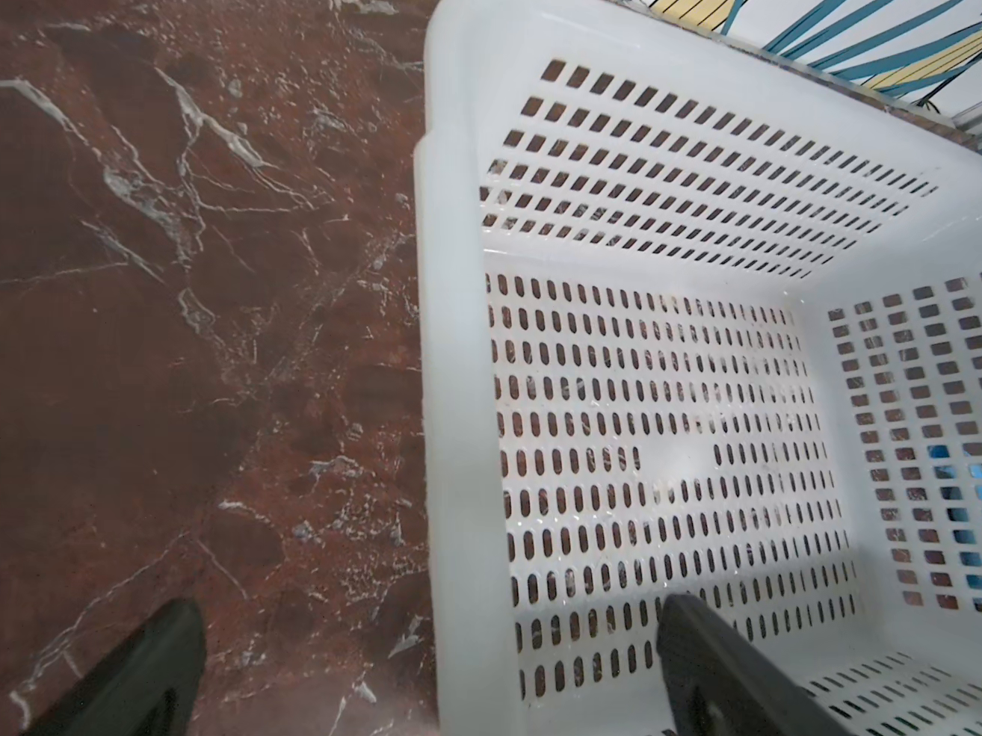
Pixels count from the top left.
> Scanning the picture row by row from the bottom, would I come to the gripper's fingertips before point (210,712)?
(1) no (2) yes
(1)
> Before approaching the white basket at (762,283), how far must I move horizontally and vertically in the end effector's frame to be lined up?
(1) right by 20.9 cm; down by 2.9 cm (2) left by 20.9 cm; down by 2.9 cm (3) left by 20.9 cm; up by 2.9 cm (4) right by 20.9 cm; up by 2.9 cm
(1)
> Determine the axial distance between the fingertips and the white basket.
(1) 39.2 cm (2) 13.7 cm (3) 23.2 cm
(3)
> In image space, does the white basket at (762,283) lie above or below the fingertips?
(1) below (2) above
(2)
